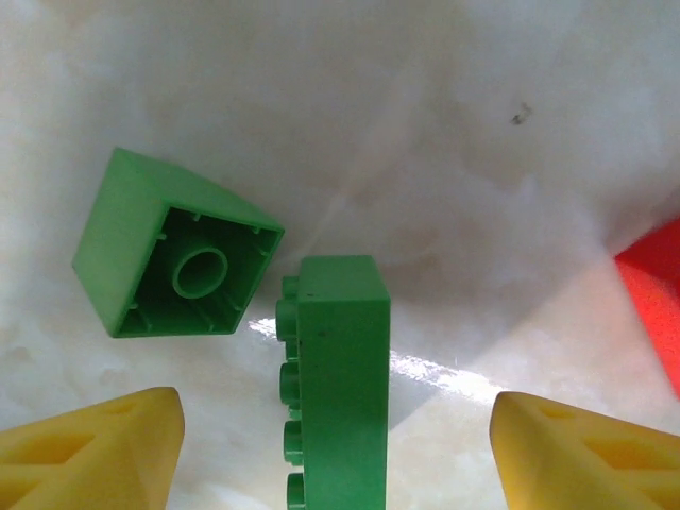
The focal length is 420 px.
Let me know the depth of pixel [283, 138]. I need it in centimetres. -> ~10.4 centimetres
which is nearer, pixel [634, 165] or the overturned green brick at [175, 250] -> The overturned green brick at [175, 250]
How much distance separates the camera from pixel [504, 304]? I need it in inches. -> ~4.7 inches
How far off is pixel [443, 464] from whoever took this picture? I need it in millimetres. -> ~133 millimetres
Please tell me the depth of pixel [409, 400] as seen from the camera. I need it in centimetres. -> ~12.6 centimetres
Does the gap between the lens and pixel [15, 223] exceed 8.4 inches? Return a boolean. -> False
